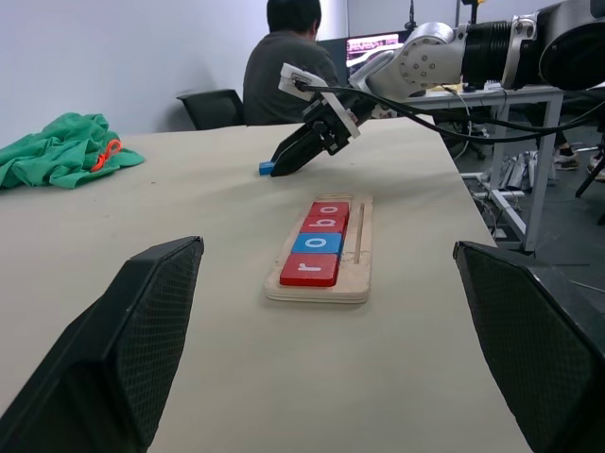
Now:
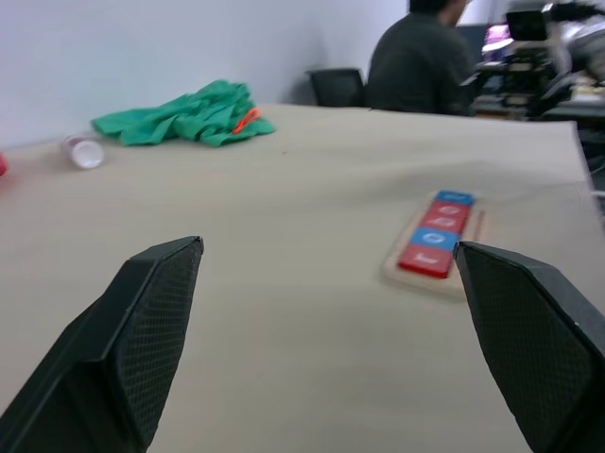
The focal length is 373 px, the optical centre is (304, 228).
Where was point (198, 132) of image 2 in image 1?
[46, 174]
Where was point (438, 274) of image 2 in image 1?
[324, 282]
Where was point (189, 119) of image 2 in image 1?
[33, 161]
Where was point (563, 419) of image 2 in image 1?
on the gripper
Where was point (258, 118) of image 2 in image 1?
[121, 150]
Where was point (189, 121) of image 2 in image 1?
[33, 163]
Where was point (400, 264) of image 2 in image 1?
[283, 279]
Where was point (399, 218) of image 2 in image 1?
[281, 229]
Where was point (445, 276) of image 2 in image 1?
[333, 282]
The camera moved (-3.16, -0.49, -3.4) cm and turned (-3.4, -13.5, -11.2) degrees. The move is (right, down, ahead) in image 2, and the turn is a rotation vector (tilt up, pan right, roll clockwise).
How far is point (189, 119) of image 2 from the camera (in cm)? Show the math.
Same point in image 1: (33, 161)
Lens distortion: too large to triangulate
Depth by eye ≈ 56.9 cm
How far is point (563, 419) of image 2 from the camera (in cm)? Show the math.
Same point in image 1: it moves with the camera, so can't triangulate
Depth by eye ≈ 6.1 cm
